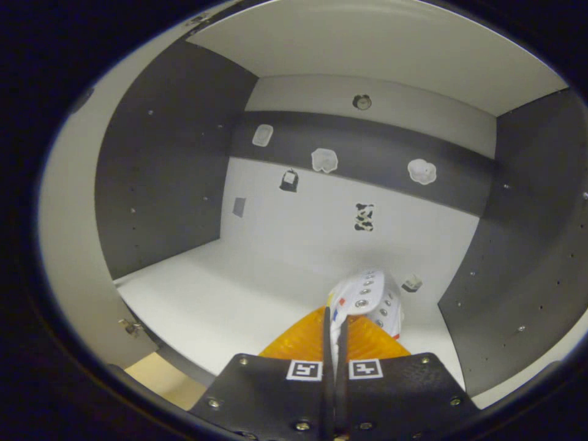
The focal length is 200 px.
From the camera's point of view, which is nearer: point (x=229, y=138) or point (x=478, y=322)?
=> point (x=478, y=322)
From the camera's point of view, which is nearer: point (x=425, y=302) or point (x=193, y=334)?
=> point (x=193, y=334)
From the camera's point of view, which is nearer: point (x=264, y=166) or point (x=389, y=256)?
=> point (x=389, y=256)
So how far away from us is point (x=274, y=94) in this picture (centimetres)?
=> around 32.3 cm
